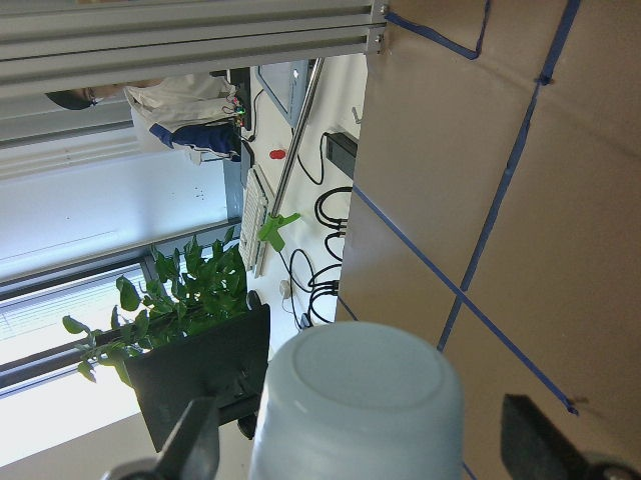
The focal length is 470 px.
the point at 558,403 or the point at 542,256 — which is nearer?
the point at 542,256

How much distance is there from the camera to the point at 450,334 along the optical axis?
58.1 cm

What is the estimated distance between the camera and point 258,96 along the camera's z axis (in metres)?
1.122

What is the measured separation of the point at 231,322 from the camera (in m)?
1.001

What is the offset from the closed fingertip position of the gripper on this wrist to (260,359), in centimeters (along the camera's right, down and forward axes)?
(-16.5, 24.0, 99.6)

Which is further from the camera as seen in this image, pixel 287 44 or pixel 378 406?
pixel 287 44

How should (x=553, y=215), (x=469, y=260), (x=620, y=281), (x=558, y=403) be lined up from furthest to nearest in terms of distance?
(x=469, y=260) > (x=558, y=403) > (x=553, y=215) > (x=620, y=281)

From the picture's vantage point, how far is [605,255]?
0.370m

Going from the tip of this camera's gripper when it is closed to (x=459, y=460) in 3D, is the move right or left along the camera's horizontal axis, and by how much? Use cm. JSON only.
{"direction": "right", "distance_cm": 2.5}

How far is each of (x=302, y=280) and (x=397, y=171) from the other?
0.668m

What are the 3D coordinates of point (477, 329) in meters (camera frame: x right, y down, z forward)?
(0.177, 0.103, 0.533)

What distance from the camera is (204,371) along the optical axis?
1.063 metres

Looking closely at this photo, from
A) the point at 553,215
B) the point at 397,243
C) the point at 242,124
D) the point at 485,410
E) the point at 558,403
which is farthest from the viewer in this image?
the point at 242,124

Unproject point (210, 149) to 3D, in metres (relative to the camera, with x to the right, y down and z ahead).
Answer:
(-0.372, -0.301, 1.549)

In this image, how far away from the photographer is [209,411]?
0.446 ft

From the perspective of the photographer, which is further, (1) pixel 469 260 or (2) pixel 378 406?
(1) pixel 469 260

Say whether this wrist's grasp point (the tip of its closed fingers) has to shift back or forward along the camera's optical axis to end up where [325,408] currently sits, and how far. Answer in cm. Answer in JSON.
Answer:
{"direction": "back", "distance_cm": 4.3}

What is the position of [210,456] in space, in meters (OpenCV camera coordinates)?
(-0.033, 0.063, 0.136)

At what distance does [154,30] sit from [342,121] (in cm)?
44.6

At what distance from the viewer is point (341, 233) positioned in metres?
0.855

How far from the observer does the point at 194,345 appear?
0.980 metres

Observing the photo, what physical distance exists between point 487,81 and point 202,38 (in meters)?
0.263

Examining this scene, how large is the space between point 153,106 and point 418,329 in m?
1.136

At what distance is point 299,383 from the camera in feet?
0.408

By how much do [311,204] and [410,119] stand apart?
0.507 meters

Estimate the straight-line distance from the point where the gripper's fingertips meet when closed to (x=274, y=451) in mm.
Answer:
44

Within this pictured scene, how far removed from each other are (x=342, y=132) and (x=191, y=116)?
2.666 feet
